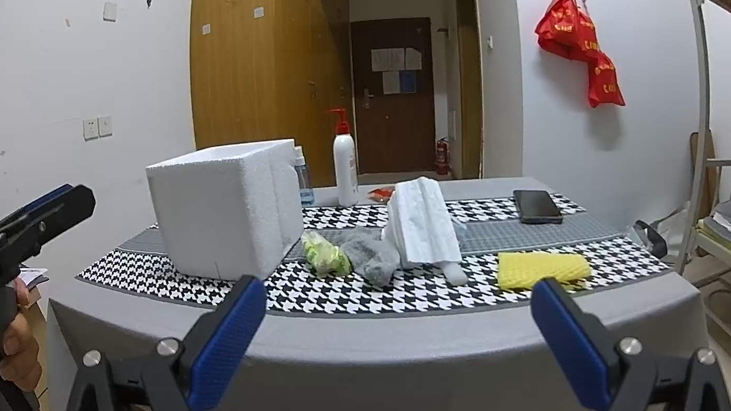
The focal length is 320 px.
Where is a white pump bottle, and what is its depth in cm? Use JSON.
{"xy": [345, 165], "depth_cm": 64.0}
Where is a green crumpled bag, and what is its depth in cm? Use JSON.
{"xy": [325, 253], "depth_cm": 39.1}
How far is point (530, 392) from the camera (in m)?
0.25
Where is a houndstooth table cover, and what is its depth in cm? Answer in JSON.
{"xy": [372, 295], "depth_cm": 34.8}
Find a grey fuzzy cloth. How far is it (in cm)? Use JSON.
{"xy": [372, 254], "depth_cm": 40.8}
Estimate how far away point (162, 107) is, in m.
1.32
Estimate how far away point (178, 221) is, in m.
0.35
